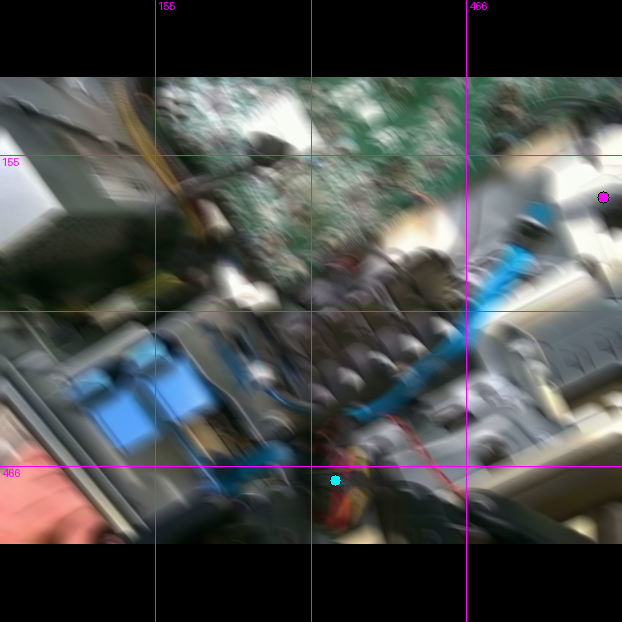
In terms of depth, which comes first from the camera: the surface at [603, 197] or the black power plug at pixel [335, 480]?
The black power plug at pixel [335, 480]

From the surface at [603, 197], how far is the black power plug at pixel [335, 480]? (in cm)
19.9 cm

